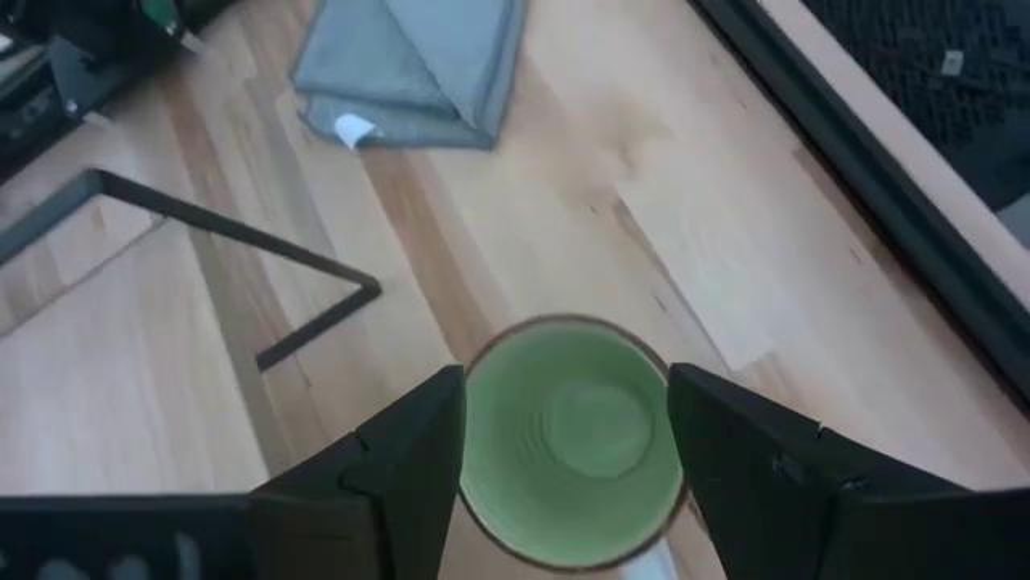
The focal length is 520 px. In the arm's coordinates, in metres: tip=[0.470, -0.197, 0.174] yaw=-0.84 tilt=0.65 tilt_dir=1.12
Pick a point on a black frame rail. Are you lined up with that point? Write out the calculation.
Black frame rail: at (98, 182)
Spot straight below the gripper: (630, 403)
Offset right in the picture ≈ -0.149 m
Offset up in the picture ≈ 0.064 m
Picture right, in the arm's axes = (cos(yaw), sin(yaw)) = (cos(-0.84), sin(-0.84)) = (0.667, -0.745)
Picture up, in the arm's axes = (-sin(yaw), cos(yaw)) = (0.745, 0.667)
Move = offset right * picture right + offset up * picture up = -0.149 * (0.667, -0.745) + 0.064 * (0.745, 0.667) = (-0.052, 0.154) m
New position = tip + move = (0.470, -0.197) + (-0.052, 0.154) = (0.418, -0.043) m
Distance to move = sqrt((-0.052)^2 + 0.154^2) = 0.163 m
Lined up (within 0.02 m)? 0.163 >= 0.02, so no
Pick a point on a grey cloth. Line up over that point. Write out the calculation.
Grey cloth: at (406, 62)
Spot straight below the gripper: (630, 403)
Offset right in the picture ≈ -0.132 m
Offset up in the picture ≈ 0.219 m
Picture right, in the arm's axes = (cos(yaw), sin(yaw)) = (cos(-0.84), sin(-0.84)) = (0.667, -0.745)
Picture up, in the arm's axes = (-sin(yaw), cos(yaw)) = (0.745, 0.667)
Move = offset right * picture right + offset up * picture up = -0.132 * (0.667, -0.745) + 0.219 * (0.745, 0.667) = (0.075, 0.244) m
New position = tip + move = (0.470, -0.197) + (0.075, 0.244) = (0.545, 0.047) m
Distance to move = sqrt(0.075^2 + 0.244^2) = 0.255 m
Lined up already (within 0.02 m)? 0.255 >= 0.02, so no
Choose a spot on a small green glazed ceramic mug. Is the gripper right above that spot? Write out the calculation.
Small green glazed ceramic mug: at (541, 440)
Spot straight below the gripper: (630, 403)
Offset right in the picture ≈ -0.046 m
Offset up in the picture ≈ -0.019 m
Picture right, in the arm's axes = (cos(yaw), sin(yaw)) = (cos(-0.84), sin(-0.84)) = (0.667, -0.745)
Picture up, in the arm's axes = (-sin(yaw), cos(yaw)) = (0.745, 0.667)
Move = offset right * picture right + offset up * picture up = -0.046 * (0.667, -0.745) + (-0.019) * (0.745, 0.667) = (-0.045, 0.022) m
New position = tip + move = (0.470, -0.197) + (-0.045, 0.022) = (0.425, -0.175) m
Distance to move = sqrt((-0.045)^2 + 0.022^2) = 0.050 m
Lined up (within 0.02 m)? 0.050 >= 0.02, so no
